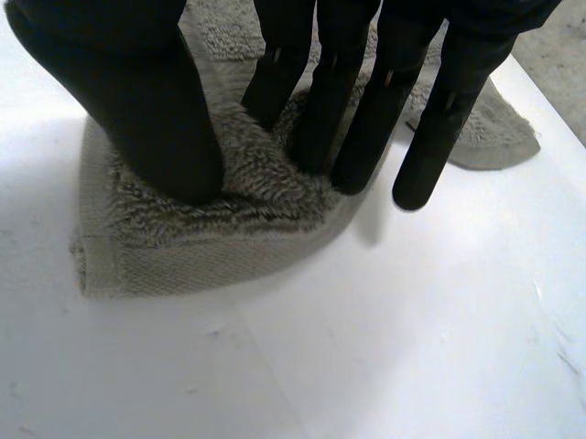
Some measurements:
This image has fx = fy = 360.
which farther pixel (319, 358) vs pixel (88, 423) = pixel (319, 358)
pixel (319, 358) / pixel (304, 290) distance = 23 mm
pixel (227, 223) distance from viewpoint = 117 mm
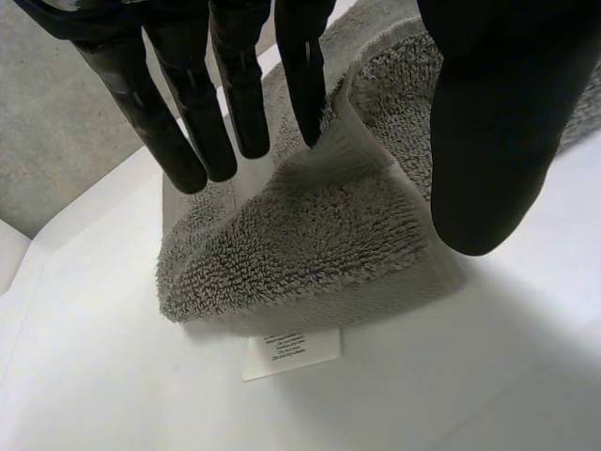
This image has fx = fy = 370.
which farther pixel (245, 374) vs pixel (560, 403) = pixel (245, 374)
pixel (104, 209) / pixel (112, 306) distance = 214 mm
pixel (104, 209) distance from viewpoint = 431 mm
